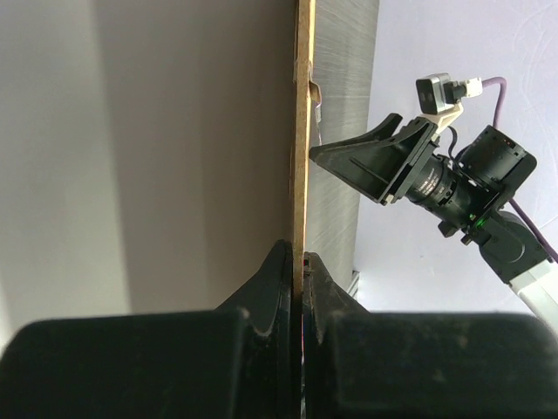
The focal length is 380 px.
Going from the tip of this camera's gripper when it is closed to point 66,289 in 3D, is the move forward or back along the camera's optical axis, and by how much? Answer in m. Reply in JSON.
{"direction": "forward", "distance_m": 0.044}

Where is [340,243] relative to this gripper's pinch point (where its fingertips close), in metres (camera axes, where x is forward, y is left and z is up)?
(0.523, -0.103, -0.042)

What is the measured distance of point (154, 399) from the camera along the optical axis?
0.03m

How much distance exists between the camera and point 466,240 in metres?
0.42

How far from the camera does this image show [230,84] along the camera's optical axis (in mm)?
288

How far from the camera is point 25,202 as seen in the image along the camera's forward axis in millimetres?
169

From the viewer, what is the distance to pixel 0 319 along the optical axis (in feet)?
0.55

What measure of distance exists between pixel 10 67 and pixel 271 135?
228 mm

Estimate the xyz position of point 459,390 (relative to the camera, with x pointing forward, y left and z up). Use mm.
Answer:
(29, -14, -15)

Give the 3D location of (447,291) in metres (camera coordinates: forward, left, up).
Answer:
(0.763, -0.355, -0.171)

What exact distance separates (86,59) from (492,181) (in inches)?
15.85

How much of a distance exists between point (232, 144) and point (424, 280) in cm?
62.3

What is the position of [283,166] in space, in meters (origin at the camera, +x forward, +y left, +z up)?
(0.394, -0.006, 0.045)

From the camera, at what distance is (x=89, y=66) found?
0.18 m

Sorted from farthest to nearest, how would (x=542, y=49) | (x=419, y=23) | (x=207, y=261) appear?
(x=419, y=23) → (x=542, y=49) → (x=207, y=261)

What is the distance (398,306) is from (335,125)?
0.48 m

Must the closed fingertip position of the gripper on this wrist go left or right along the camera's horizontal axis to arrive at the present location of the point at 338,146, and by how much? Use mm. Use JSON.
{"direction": "right", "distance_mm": 59}

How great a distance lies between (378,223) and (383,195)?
408 mm

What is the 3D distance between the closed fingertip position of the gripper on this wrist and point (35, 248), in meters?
0.12

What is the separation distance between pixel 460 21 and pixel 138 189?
2.101 feet

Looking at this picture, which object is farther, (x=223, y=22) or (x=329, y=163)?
(x=329, y=163)

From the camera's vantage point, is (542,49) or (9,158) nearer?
(9,158)

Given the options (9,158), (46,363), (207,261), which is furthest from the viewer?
(207,261)

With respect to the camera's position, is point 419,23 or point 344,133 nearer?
point 344,133

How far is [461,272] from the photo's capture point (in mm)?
739

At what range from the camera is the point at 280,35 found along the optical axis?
13.48 inches

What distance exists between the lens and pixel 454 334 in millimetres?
32
